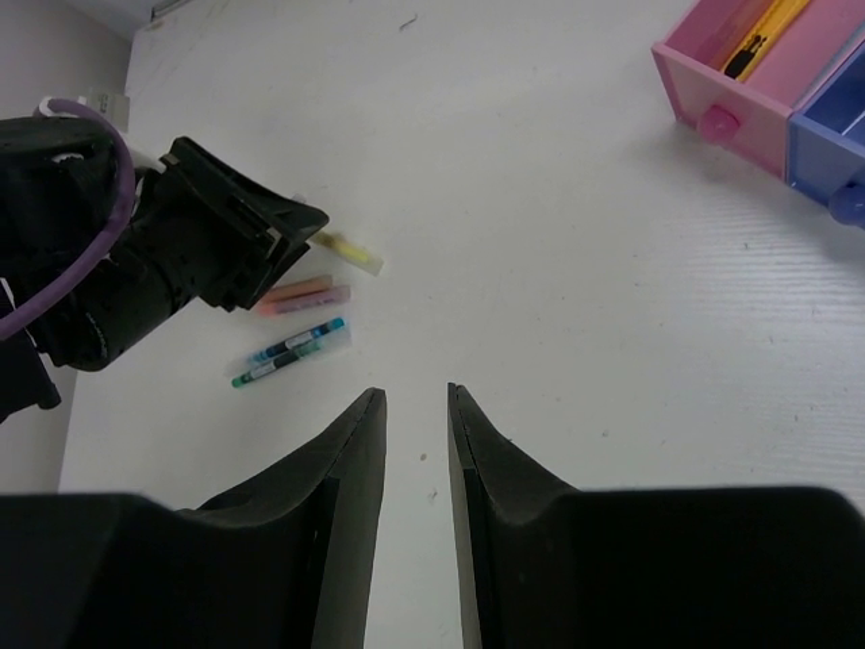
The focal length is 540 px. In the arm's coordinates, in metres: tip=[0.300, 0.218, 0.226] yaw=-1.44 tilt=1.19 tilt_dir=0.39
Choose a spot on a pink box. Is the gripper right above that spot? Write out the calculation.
Pink box: at (703, 75)
Going straight down, the gripper lands at: (612, 428)
Error right in the picture ≈ 0.078 m
Error up in the picture ≈ 0.152 m
Picture right, in the arm's axes = (cos(yaw), sin(yaw)) = (cos(-1.44), sin(-1.44)) = (0.130, -0.991)
Picture up, in the arm's axes = (-sin(yaw), cos(yaw)) = (0.991, 0.130)
Move = error right × picture right + error up × picture up = 0.078 × (0.130, -0.991) + 0.152 × (0.991, 0.130) = (0.161, -0.058) m
Target = tip + move = (0.300, 0.218) + (0.161, -0.058) = (0.461, 0.160) m
Length of the move = √(0.161² + (-0.058)²) = 0.171 m
Lined up (within 0.02 m)? 0.171 ≥ 0.02, so no
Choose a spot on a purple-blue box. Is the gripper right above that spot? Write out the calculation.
Purple-blue box: at (825, 135)
Going straight down, the gripper lands at: (612, 428)
Error right in the picture ≈ 0.116 m
Error up in the picture ≈ 0.108 m
Picture right, in the arm's axes = (cos(yaw), sin(yaw)) = (cos(-1.44), sin(-1.44)) = (0.130, -0.991)
Picture up, in the arm's axes = (-sin(yaw), cos(yaw)) = (0.991, 0.130)
Move = error right × picture right + error up × picture up = 0.116 × (0.130, -0.991) + 0.108 × (0.991, 0.130) = (0.122, -0.101) m
Target = tip + move = (0.300, 0.218) + (0.122, -0.101) = (0.422, 0.117) m
Length of the move = √(0.122² + (-0.101)²) = 0.158 m
Lined up (within 0.02 m)? 0.158 ≥ 0.02, so no
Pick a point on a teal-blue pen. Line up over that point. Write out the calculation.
Teal-blue pen: at (299, 337)
Going straight down, the gripper lands at: (612, 428)
Error right in the picture ≈ -0.248 m
Error up in the picture ≈ 0.086 m
Picture right, in the arm's axes = (cos(yaw), sin(yaw)) = (cos(-1.44), sin(-1.44)) = (0.130, -0.991)
Picture up, in the arm's axes = (-sin(yaw), cos(yaw)) = (0.991, 0.130)
Move = error right × picture right + error up × picture up = -0.248 × (0.130, -0.991) + 0.086 × (0.991, 0.130) = (0.053, 0.257) m
Target = tip + move = (0.300, 0.218) + (0.053, 0.257) = (0.353, 0.475) m
Length of the move = √(0.053² + 0.257²) = 0.262 m
Lined up before the move (within 0.02 m)? 0.262 ≥ 0.02, so no
